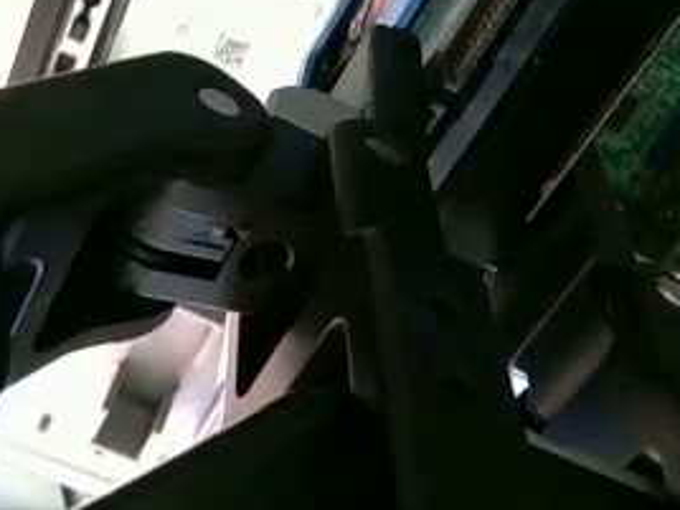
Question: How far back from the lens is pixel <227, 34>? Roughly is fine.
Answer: 33 cm

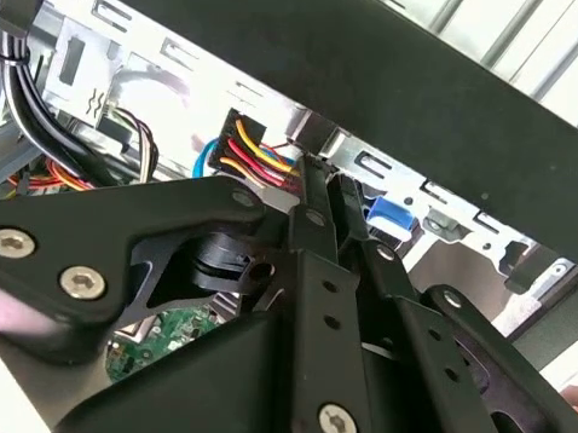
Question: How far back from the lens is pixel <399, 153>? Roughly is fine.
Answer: 15 cm

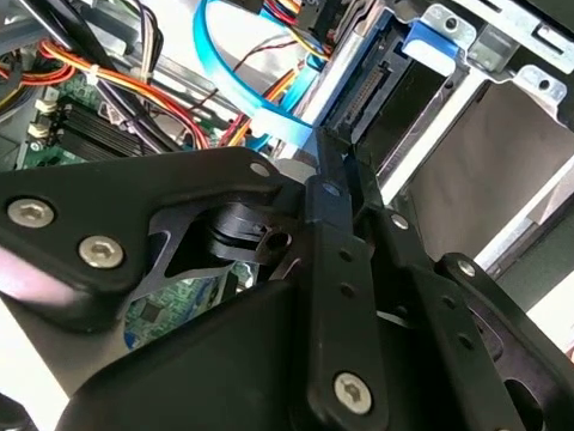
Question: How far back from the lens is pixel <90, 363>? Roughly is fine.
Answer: 7 cm

